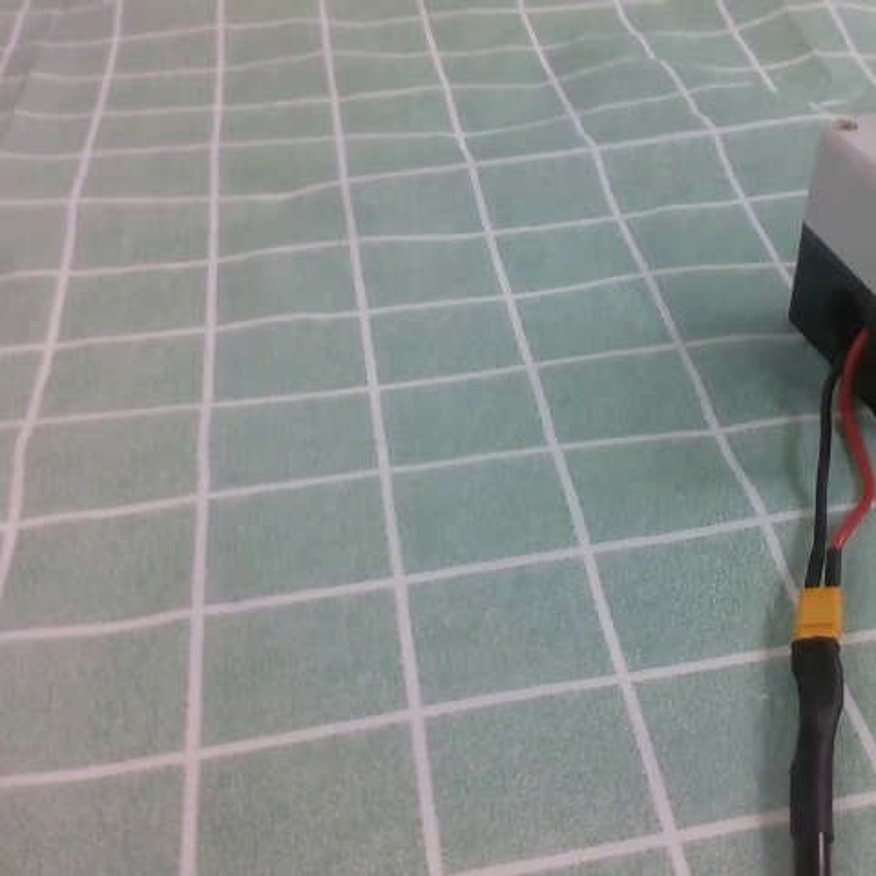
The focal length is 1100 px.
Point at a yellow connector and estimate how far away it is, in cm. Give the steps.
Pixel: (822, 615)
Edges: (796, 613), (842, 613)
Size in the image = 842 − 796 = 46 px
Physical size ≈ 1.0 cm
Depth = focal length × physical size / size in the image = 1100 × 1.0 / 46 = 23.9 cm
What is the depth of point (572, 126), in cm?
44.8
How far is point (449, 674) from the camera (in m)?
0.257
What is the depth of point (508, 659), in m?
0.260
